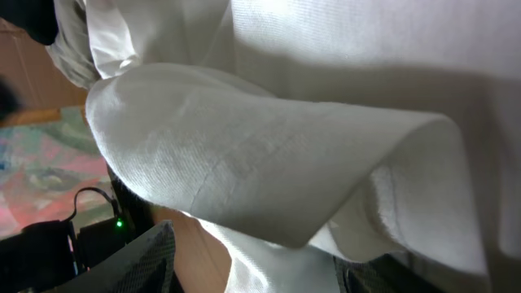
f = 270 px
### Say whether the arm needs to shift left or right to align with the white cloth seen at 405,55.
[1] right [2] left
[1]

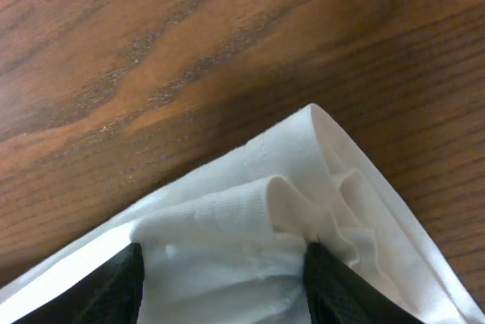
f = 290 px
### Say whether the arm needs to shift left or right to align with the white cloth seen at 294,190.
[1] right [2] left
[1]

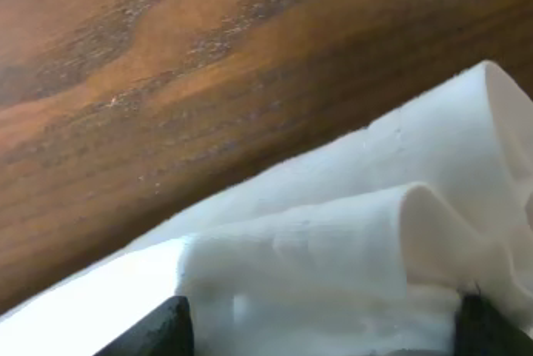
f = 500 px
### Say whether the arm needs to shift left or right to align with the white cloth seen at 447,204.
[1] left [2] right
[2]

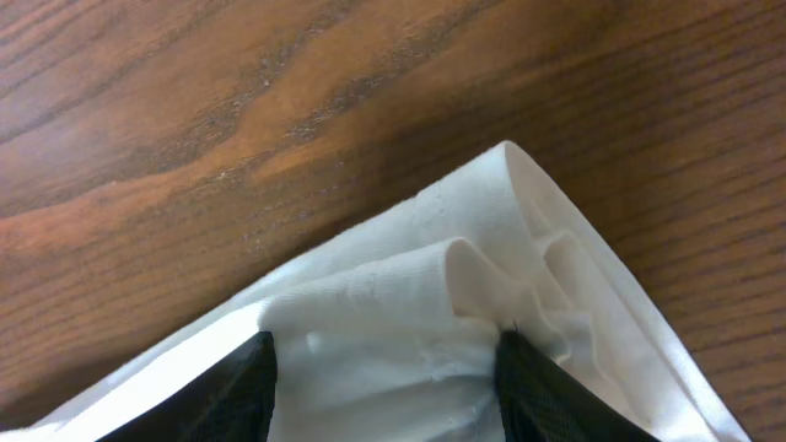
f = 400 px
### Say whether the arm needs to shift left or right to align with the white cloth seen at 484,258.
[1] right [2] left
[1]

